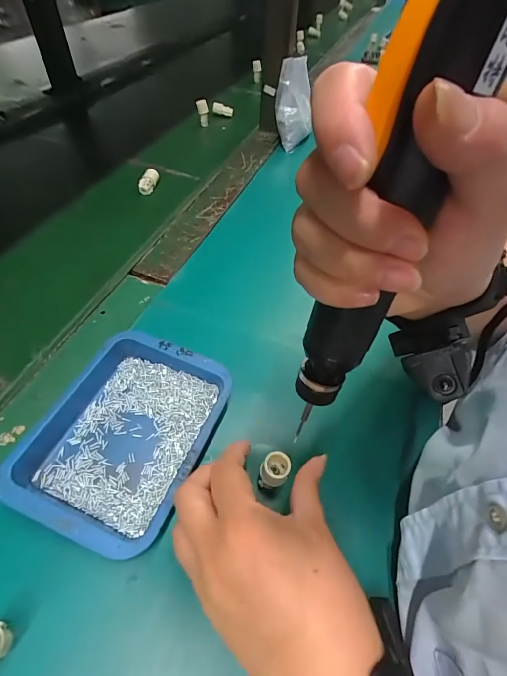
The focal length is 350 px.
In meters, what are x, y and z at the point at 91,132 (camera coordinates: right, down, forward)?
(-0.344, -0.437, 0.753)

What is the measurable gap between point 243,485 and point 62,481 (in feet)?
0.49

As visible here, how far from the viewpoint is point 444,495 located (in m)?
0.20

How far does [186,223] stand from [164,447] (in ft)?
1.00

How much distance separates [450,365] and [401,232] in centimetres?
9.4

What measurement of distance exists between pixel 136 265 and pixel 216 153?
0.48m

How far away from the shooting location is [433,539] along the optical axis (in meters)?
0.22

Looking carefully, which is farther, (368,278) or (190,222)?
(190,222)

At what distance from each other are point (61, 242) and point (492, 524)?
51.1 cm

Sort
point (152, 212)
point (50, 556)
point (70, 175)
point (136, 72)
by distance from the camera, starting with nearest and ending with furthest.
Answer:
point (50, 556) < point (152, 212) < point (70, 175) < point (136, 72)

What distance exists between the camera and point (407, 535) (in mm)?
231

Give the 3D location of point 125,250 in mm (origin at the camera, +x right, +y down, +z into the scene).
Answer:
(-179, -122, 495)

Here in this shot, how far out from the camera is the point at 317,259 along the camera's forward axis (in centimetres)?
14.5

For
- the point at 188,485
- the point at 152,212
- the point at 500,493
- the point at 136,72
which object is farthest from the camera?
the point at 136,72

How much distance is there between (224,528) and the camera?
18.5 cm

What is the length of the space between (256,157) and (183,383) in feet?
1.46

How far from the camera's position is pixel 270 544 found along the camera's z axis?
7.01 inches

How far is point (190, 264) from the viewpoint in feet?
1.37

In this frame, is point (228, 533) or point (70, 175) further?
point (70, 175)

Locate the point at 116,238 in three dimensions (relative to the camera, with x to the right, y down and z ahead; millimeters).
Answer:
(-187, -136, 485)

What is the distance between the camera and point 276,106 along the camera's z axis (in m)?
0.60

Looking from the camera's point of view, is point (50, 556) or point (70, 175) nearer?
point (50, 556)

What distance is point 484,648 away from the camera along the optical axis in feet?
0.47
